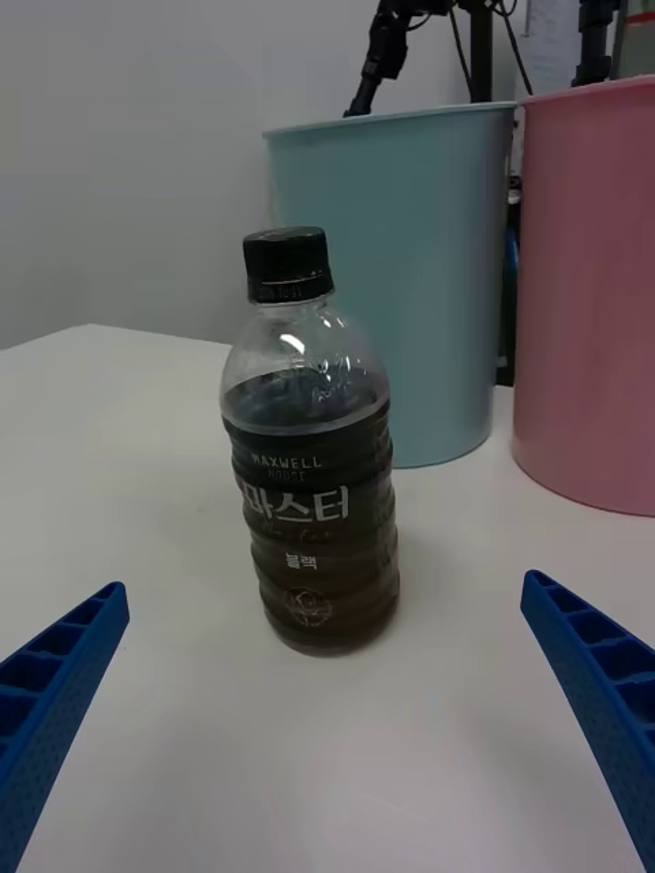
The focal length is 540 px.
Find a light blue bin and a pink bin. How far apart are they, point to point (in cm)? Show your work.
Light blue bin: at (396, 274), depth ≈ 31.7 cm
Pink bin: at (591, 293), depth ≈ 27.3 cm
Offset across the image ≈ 9.7 cm
Depth offset = 31.7 − 27.3 = 4.4 cm
Distance = √(offset across the image² + depth offset²) = √(9.7² + 4.4²) = 10.7 cm
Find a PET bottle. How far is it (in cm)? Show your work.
Position in the image: (311, 457)
Edge pixels: (231, 444), (391, 436)
Span in pixels = √((391 − 231)² + (444 − 436)²) = 160 px
Real span ≈ 6.3 cm
Distance from the camera = focal length × real span / span in pixels = 540 × 6.3 / 160 = 21.3 cm
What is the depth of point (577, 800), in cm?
18.6
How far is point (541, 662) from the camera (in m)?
0.236
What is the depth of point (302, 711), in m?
0.226
